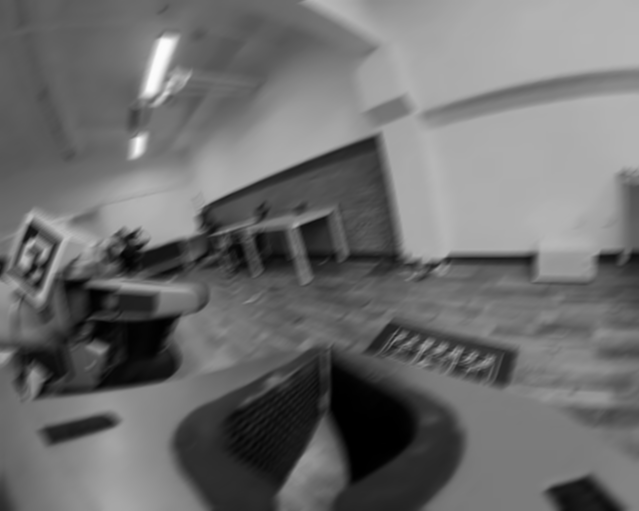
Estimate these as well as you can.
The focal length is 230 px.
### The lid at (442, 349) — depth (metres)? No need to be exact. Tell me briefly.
I'd say 0.5 metres.

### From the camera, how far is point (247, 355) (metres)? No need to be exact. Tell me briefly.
It's roughly 1.6 metres from the lens.

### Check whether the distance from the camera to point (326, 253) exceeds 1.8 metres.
Yes.

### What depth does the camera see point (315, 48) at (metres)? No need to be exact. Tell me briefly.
Maybe 2.1 metres.

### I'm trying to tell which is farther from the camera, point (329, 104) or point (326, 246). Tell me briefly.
Point (326, 246) is deeper.

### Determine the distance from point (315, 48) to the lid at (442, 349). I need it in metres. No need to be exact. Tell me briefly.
My estimate is 3.1 metres.

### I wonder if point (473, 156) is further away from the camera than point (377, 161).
No.

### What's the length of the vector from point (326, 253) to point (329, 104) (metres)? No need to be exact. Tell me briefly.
2.0 metres or so.

